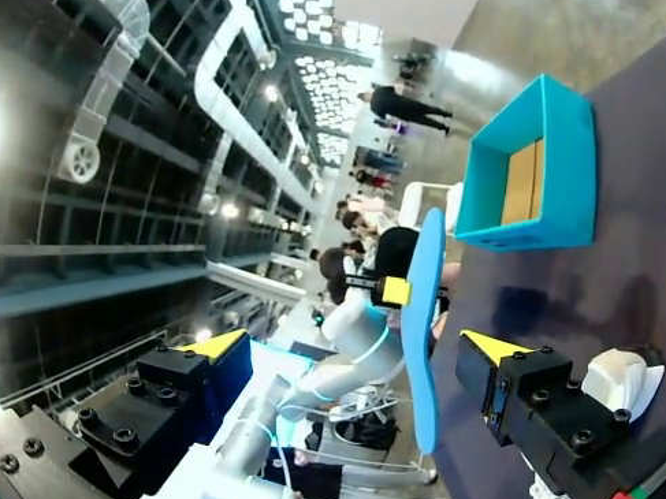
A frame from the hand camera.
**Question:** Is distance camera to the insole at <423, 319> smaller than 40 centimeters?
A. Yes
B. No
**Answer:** A. Yes

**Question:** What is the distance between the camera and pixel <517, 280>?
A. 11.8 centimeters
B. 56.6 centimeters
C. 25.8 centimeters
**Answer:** B. 56.6 centimeters

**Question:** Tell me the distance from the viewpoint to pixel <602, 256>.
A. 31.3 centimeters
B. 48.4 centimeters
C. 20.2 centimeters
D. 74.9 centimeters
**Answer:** A. 31.3 centimeters

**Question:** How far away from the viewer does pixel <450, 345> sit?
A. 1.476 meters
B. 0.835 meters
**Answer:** B. 0.835 meters

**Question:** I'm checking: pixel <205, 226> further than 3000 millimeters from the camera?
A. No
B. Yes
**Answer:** B. Yes

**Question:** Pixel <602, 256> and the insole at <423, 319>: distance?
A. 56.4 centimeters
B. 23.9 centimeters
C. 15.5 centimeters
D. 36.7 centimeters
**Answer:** D. 36.7 centimeters

